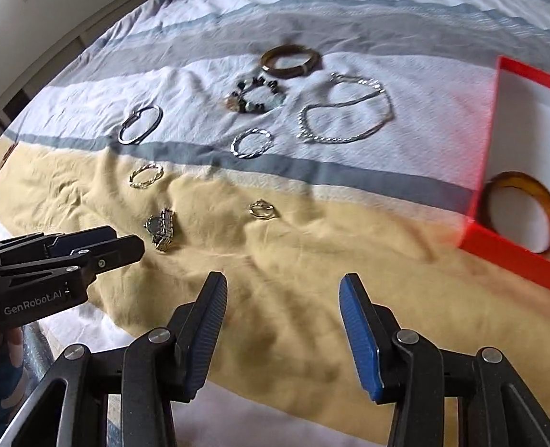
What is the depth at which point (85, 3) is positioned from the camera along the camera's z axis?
41.93 inches

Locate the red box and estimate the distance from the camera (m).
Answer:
(516, 259), 0.137 m

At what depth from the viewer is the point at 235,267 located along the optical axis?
8.03 inches

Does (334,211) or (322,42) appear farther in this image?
(322,42)

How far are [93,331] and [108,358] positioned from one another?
181mm

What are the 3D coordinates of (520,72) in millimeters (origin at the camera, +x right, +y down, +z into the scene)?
(244, -145, 187)

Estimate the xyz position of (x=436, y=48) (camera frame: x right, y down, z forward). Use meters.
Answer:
(0.203, -0.216, 0.281)

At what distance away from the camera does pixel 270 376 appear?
164 millimetres

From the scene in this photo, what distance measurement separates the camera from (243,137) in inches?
10.99

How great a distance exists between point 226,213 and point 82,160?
0.276 metres

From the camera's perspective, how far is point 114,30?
0.769m

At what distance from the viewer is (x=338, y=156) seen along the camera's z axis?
9.31 inches

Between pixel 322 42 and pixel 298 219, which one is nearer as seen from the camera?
pixel 298 219

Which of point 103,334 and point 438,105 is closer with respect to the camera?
point 103,334

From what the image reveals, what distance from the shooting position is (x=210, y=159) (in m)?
0.272

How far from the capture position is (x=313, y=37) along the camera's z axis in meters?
0.359

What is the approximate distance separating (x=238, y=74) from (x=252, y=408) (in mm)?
363

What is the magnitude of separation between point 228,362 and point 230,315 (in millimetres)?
32

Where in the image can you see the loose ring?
(262, 209)

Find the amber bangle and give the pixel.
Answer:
(530, 213)
